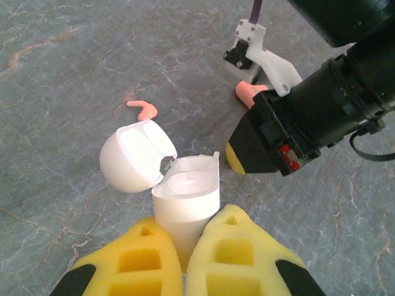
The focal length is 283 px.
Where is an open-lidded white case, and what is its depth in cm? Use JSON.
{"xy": [185, 203], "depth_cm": 7.8}
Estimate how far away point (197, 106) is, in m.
0.335
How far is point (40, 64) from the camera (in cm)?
27.7
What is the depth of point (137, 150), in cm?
8.7
